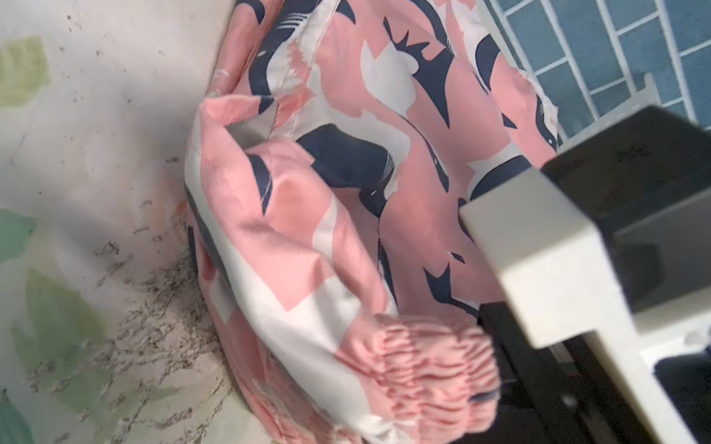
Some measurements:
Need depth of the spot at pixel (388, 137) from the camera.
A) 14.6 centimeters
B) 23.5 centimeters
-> B
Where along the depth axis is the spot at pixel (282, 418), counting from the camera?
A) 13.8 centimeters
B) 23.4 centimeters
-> A
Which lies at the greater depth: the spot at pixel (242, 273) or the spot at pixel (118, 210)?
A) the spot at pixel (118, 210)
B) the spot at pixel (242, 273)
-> A
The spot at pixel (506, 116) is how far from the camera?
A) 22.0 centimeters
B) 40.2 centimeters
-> B
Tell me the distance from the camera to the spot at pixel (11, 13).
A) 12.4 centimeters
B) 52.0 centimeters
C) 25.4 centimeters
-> A
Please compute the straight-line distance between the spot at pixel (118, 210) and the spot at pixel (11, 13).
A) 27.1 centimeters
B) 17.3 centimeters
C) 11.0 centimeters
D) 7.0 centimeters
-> D
